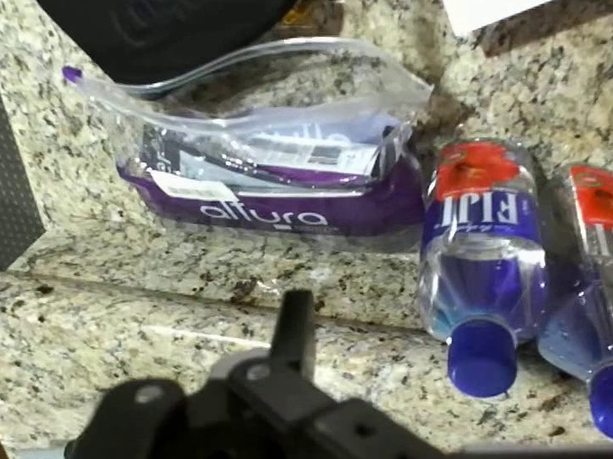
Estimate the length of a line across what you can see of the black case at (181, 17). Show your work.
Physical size ≈ 13.0 cm
Endpoints: (50, 17), (283, 17)
Size in the image = 283 - 50 = 233 px
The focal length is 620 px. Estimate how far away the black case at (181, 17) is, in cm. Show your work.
Depth = focal length * physical size / size in the image = 620 * 13.0 / 233 = 34.6 cm
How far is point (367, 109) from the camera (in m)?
0.390
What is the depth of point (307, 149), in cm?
38.0
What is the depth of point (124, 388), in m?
0.108
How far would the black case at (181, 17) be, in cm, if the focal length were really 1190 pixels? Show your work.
Depth = focal length * physical size / size in the image = 1190 * 13.0 / 233 = 66.4 cm
